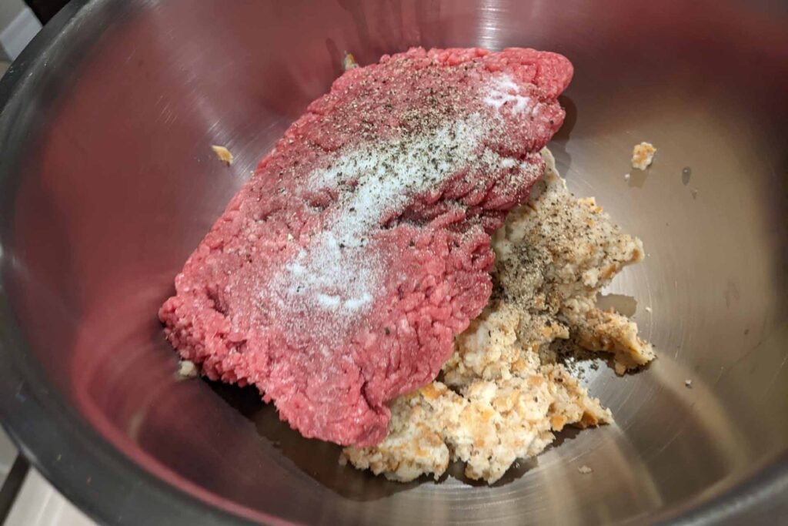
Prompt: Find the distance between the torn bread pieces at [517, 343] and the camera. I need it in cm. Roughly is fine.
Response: Somewhere near 31cm.

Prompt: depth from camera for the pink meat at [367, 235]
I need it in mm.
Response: Close to 280mm.

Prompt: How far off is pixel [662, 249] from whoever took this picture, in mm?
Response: Close to 338mm.

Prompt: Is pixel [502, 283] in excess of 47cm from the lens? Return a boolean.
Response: False

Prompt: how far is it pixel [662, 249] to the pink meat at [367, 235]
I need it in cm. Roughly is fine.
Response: Approximately 14cm.

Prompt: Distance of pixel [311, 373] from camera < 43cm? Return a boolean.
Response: True

